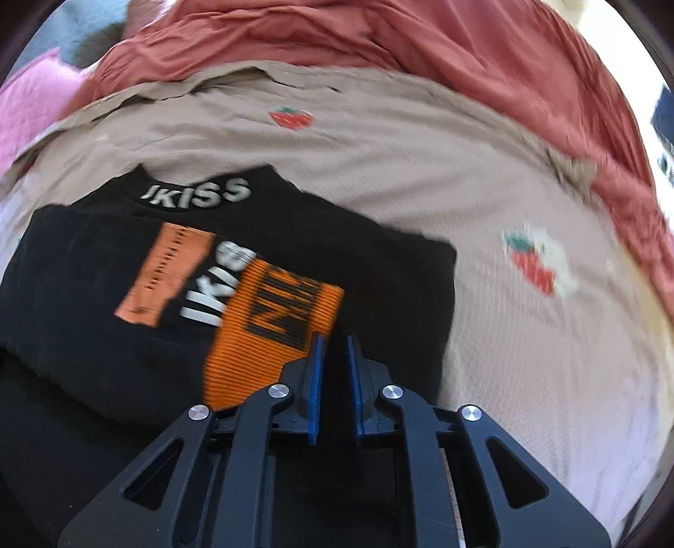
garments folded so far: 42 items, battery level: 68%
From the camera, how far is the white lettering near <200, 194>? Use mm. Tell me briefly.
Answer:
The white lettering near <200, 194> appears at a camera distance of 163mm.
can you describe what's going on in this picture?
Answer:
a black garment with white lettering and orange patches is laid out on a pale cloth printed with strawberries. a reddish cloth is bunched up behind it, with a bit of pink at the left. two dark gripper fingers reach in from the bottom.
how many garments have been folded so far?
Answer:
42 items
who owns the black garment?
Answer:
i can't tell who owns it from a photo.
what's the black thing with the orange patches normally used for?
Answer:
it looks like a piece of clothing, so it's for wearing.
